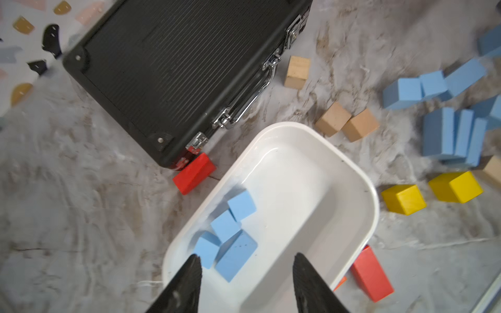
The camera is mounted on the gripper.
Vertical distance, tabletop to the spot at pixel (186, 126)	6.2 centimeters
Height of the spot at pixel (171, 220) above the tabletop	0.0 centimeters
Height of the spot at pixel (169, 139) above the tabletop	6.4 centimeters
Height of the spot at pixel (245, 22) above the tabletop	6.1 centimeters
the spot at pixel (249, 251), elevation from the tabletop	1.8 centimeters
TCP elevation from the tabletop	16.7 centimeters
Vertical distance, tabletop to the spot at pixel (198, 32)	6.1 centimeters
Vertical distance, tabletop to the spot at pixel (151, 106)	6.1 centimeters
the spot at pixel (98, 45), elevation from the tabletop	6.2 centimeters
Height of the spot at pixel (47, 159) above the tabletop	0.0 centimeters
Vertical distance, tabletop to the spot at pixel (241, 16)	6.1 centimeters
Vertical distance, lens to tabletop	26.8 centimeters
